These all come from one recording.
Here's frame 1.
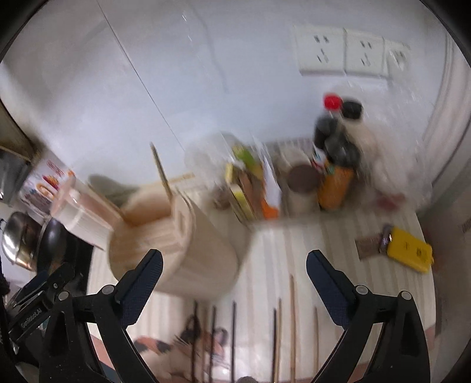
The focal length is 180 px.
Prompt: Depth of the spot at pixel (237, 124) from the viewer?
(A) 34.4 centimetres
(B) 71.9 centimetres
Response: (A)

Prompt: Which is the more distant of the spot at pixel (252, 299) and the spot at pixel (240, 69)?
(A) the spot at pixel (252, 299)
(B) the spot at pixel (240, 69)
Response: (A)

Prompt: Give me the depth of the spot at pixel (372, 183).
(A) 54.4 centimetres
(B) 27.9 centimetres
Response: (B)

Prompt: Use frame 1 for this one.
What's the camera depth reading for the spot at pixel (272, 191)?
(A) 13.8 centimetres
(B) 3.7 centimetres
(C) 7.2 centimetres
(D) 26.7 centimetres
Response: (D)

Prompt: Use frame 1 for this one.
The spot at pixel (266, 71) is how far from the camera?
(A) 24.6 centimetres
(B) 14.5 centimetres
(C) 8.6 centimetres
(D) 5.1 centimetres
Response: (A)

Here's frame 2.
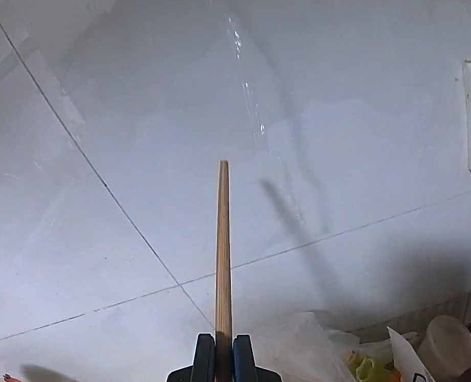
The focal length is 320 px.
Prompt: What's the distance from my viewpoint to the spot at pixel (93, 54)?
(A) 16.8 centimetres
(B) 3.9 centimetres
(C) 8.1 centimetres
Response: (A)

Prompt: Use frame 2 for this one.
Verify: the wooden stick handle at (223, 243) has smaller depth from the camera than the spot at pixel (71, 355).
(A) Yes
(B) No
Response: (A)

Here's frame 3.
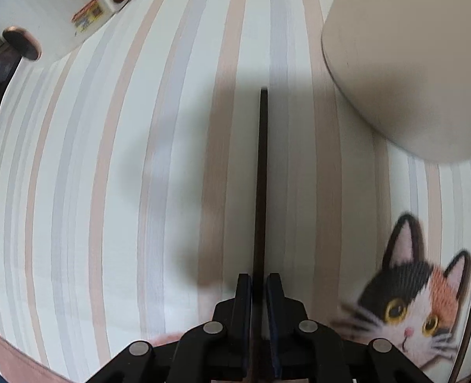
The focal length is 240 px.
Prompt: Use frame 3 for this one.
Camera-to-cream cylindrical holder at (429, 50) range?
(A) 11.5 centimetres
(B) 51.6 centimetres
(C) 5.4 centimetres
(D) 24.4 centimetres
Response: (A)

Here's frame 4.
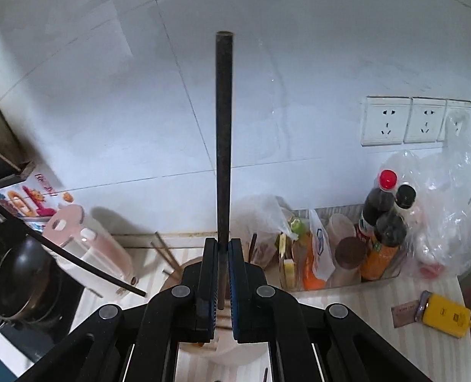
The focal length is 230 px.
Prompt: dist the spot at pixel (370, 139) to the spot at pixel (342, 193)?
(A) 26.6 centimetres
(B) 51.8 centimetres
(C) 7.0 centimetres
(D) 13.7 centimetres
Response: (D)

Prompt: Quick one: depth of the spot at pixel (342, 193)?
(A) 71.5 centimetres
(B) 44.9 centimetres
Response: (B)

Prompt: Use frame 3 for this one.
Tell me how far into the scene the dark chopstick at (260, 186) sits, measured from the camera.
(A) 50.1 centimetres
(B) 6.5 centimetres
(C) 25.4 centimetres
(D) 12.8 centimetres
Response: (D)

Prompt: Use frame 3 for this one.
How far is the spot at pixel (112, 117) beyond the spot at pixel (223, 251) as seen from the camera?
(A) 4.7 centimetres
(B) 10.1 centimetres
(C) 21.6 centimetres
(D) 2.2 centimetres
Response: (D)

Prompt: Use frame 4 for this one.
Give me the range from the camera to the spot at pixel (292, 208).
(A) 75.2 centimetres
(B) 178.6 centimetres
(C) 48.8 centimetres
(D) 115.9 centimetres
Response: (C)

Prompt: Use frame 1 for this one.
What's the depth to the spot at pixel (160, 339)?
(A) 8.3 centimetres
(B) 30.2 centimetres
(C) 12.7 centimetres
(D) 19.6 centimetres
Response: (B)

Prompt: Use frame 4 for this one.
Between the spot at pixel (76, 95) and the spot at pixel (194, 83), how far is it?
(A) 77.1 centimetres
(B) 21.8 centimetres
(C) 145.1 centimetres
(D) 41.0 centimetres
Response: (B)

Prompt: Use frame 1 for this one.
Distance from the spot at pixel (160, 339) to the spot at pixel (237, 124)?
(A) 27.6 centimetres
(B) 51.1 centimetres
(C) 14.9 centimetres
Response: (B)

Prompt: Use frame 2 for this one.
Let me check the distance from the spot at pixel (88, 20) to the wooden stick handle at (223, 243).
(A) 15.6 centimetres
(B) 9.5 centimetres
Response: (A)

